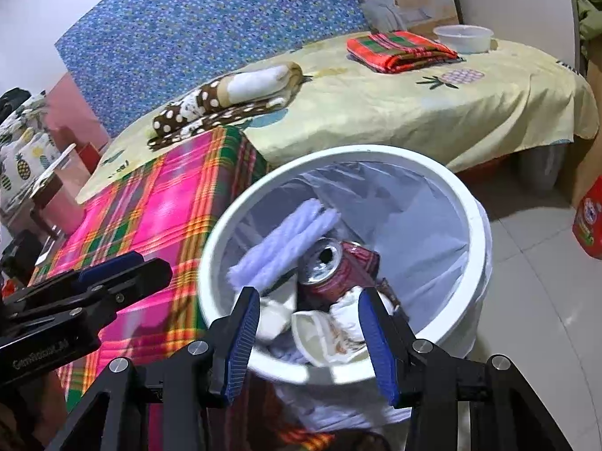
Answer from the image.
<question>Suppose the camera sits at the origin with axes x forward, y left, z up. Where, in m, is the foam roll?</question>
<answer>(0.228, 0.017, -0.013)</answer>
